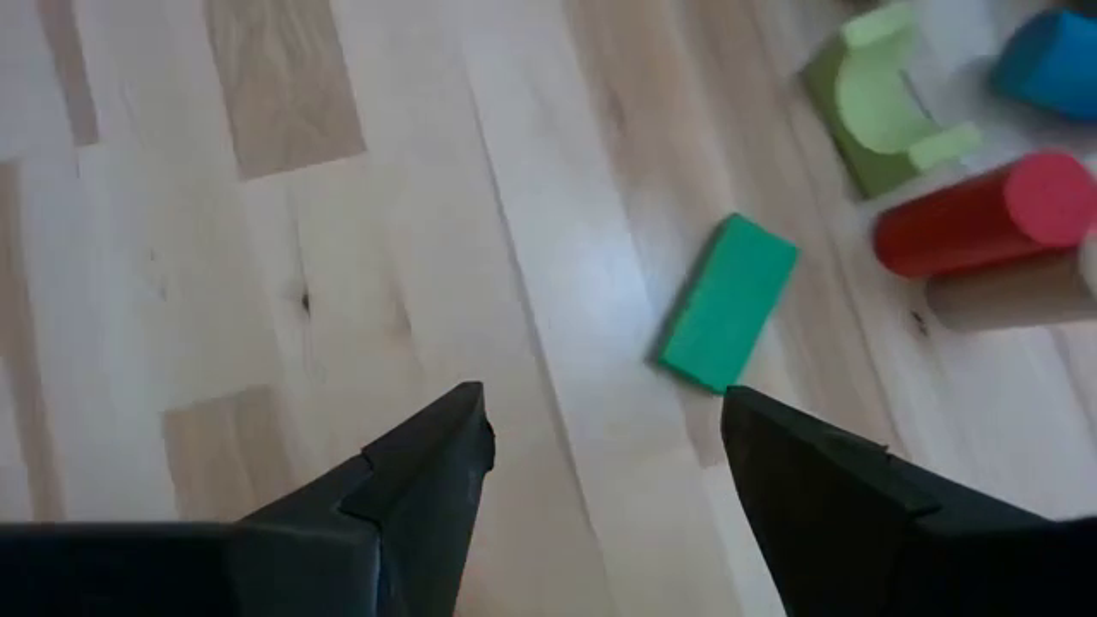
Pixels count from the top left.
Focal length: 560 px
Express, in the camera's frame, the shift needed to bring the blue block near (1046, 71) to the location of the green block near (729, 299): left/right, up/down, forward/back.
left by 123 mm, down by 86 mm and back by 11 mm
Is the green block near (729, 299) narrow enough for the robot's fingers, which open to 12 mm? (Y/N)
N
